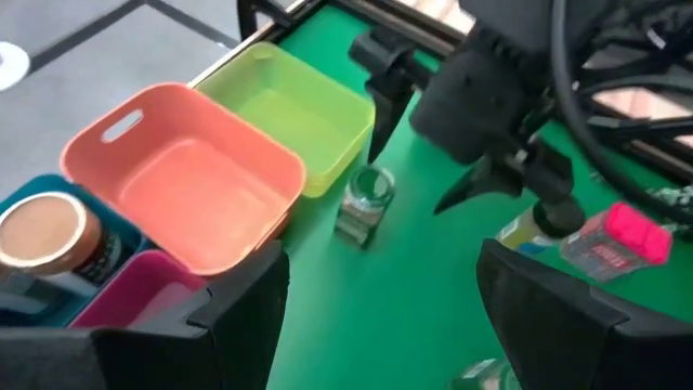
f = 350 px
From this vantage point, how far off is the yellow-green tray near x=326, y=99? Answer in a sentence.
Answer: In camera coordinates, the yellow-green tray near x=326, y=99 has a depth of 44.7 cm.
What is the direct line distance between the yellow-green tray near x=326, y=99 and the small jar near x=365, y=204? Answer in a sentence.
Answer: The actual distance between the yellow-green tray near x=326, y=99 and the small jar near x=365, y=204 is close to 18.7 cm.
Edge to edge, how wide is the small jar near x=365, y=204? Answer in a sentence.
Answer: The width across the small jar near x=365, y=204 works out to 4.2 cm.
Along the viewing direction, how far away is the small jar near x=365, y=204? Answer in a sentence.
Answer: From the viewpoint of this photo, the small jar near x=365, y=204 is 32.1 cm away.
